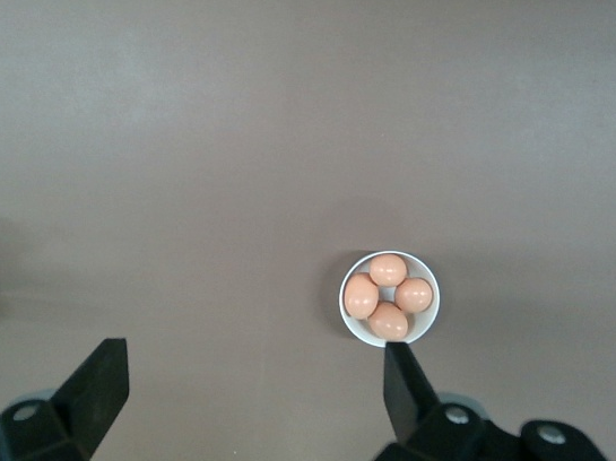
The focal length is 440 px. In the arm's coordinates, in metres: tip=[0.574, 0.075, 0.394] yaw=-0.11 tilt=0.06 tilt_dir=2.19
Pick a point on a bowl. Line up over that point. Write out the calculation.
Bowl: pixel (358, 327)
Where the gripper would land: (289, 215)
Error right in the picture: about 0.084 m
Error up in the picture: about -0.133 m
Picture right, in the arm's axes = (cos(yaw), sin(yaw)) = (cos(-0.11), sin(-0.11)) = (0.994, -0.110)
Picture up, in the arm's axes = (-sin(yaw), cos(yaw)) = (0.110, 0.994)
Move = error right * picture right + error up * picture up = 0.084 * (0.994, -0.110) + (-0.133) * (0.110, 0.994) = (0.069, -0.141) m
New position = tip + move = (0.574, 0.075) + (0.069, -0.141) = (0.643, -0.066) m
Distance to move = sqrt(0.069^2 + (-0.141)^2) = 0.157 m
Lined up before moving (within 0.02 m)? 0.157 >= 0.02, so no
